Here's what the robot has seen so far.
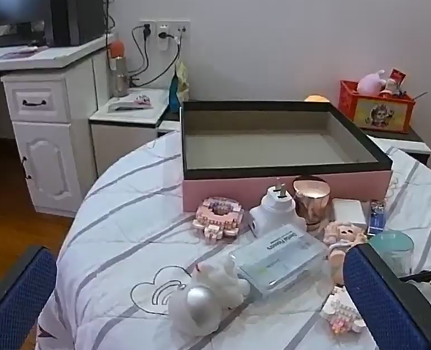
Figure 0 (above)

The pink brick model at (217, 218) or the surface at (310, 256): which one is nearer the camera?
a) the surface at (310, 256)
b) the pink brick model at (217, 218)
a) the surface at (310, 256)
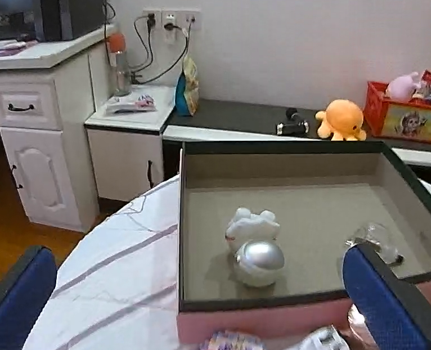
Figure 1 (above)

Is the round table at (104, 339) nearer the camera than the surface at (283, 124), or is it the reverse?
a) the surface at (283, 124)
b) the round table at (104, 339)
b) the round table at (104, 339)
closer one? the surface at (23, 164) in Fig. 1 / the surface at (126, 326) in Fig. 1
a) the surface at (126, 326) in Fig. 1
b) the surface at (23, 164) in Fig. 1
a) the surface at (126, 326) in Fig. 1
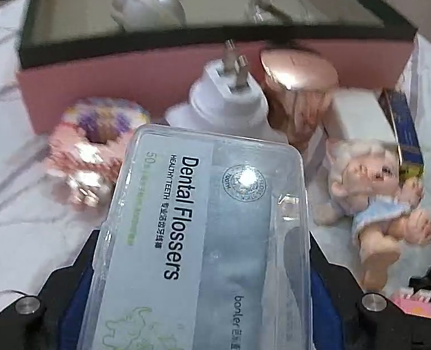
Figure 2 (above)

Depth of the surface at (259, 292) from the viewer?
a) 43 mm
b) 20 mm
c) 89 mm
c) 89 mm
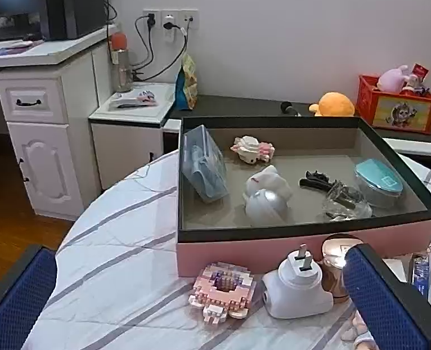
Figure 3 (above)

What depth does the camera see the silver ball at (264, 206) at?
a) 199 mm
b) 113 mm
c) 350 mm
c) 350 mm
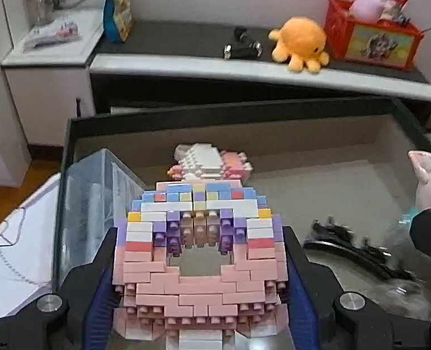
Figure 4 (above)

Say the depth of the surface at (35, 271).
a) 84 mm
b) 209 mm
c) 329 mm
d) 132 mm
b) 209 mm
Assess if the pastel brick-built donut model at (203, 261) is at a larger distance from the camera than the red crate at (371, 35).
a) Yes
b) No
b) No
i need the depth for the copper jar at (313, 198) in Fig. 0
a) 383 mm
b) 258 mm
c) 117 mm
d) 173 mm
a) 383 mm
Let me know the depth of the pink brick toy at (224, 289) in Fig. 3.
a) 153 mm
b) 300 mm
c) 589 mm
b) 300 mm
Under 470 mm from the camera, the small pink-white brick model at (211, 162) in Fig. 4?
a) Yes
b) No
a) Yes
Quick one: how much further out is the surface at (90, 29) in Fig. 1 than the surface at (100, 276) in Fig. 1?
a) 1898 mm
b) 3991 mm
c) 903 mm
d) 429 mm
c) 903 mm
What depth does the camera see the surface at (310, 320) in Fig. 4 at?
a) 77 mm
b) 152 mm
a) 77 mm
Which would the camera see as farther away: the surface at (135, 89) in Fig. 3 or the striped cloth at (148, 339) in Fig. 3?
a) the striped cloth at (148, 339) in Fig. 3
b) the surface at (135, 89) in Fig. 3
b) the surface at (135, 89) in Fig. 3
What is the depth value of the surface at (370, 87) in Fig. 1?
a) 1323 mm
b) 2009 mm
a) 1323 mm
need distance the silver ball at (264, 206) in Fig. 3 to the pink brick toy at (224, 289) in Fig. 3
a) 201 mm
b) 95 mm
b) 95 mm
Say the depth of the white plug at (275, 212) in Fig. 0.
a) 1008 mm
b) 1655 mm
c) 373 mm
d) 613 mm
c) 373 mm
